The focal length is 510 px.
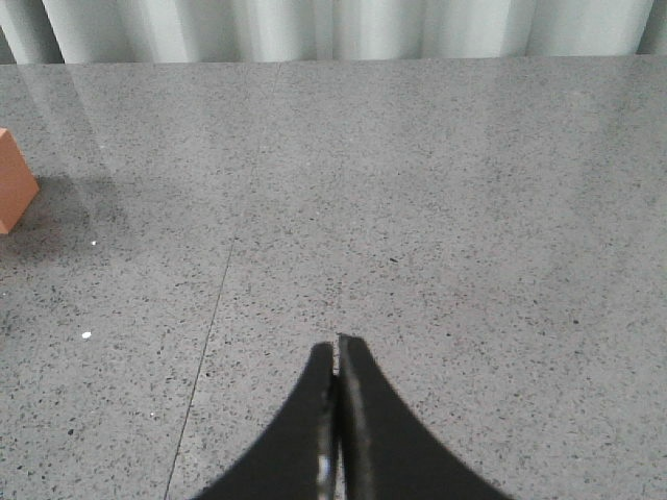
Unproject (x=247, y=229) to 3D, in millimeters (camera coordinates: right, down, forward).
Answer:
(-66, -7, 408)

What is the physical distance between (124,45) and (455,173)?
0.48 m

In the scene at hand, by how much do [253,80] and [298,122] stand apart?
11.2cm

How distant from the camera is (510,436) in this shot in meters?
0.28

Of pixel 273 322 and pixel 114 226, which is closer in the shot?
pixel 273 322

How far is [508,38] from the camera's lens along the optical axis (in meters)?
0.62

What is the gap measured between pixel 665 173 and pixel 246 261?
36.7cm

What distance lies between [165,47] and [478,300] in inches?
20.25

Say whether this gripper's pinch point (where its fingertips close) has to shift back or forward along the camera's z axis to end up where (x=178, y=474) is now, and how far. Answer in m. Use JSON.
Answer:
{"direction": "forward", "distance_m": 0.150}

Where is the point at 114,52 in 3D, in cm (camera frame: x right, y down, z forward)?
(-28.2, -24.2, 67.7)

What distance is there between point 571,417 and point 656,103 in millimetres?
406

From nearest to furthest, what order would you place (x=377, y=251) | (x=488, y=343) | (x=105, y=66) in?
(x=488, y=343) < (x=377, y=251) < (x=105, y=66)

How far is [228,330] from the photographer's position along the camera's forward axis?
0.34 metres

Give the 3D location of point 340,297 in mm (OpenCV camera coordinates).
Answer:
(7, 41, 353)

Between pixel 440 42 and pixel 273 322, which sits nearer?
pixel 273 322

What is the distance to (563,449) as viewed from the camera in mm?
272

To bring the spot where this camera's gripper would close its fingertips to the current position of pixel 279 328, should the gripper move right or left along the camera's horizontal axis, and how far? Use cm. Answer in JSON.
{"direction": "left", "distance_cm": 3.6}

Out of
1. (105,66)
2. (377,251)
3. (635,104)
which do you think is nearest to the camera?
(377,251)

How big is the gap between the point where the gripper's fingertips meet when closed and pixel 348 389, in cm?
2.7

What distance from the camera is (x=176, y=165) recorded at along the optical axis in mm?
478

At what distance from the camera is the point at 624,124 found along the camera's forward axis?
0.51 metres

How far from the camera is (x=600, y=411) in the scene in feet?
0.94

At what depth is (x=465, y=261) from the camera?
37.5 centimetres

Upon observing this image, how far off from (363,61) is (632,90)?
302mm

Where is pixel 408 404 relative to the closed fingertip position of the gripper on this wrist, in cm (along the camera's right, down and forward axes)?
(4.1, 6.3, 17.6)

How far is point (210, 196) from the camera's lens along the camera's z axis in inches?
17.38

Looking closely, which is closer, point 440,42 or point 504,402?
point 504,402
